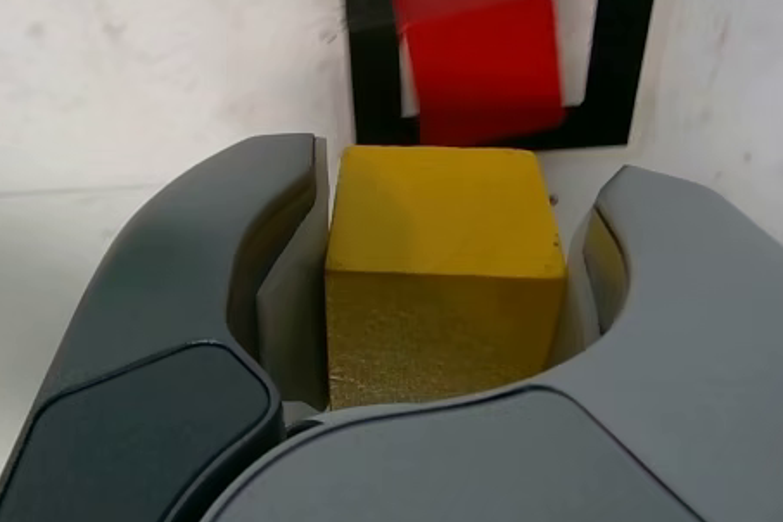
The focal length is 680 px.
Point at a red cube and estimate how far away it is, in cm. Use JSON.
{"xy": [476, 23], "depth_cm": 18.3}
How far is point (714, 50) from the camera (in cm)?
22.1
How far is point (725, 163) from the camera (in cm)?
24.4
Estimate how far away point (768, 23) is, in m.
0.215
